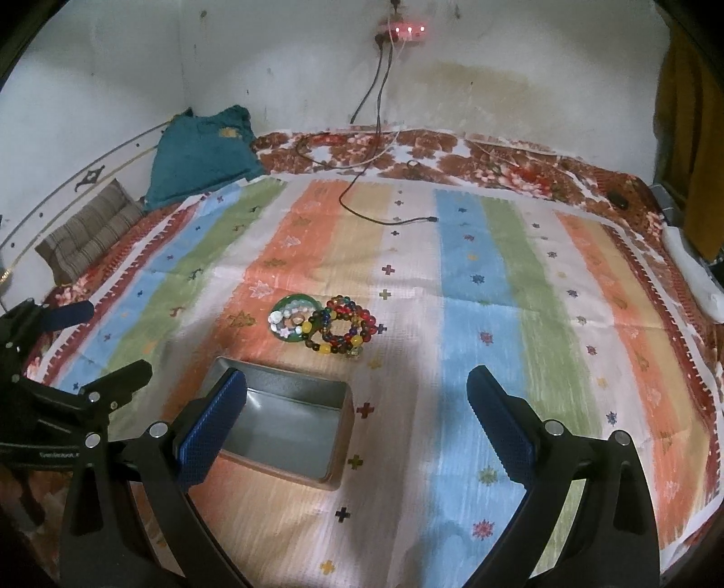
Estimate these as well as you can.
Quick one: how much further out is pixel x=178, y=251 than pixel x=425, y=372 in m? A rough figure will do. Number only.
0.20
Quick one: how much further out is pixel x=357, y=386 than pixel x=173, y=442 in m? A rough figure will do. Number only.
0.24
Quick one: how much further out is pixel x=271, y=152 than pixel x=542, y=235 in m? A rough figure will do. Number only.
0.33
From the camera's point of view, is pixel x=386, y=160 more than 1.9 m away? True or false?
False.
